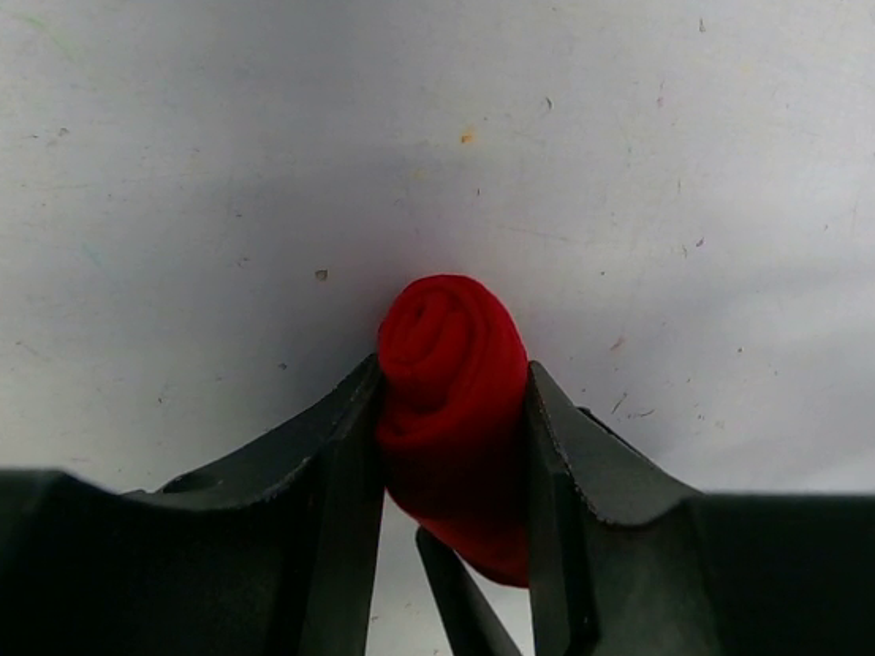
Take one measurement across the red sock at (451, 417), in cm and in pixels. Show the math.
Real size ≈ 6.0 cm
Opposite edges: (450, 275), (452, 547)
Size in the image = √((452 − 450)² + (547 − 275)²) = 272 px
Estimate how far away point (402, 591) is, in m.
0.200
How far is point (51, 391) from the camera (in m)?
0.114
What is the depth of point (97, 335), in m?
0.114
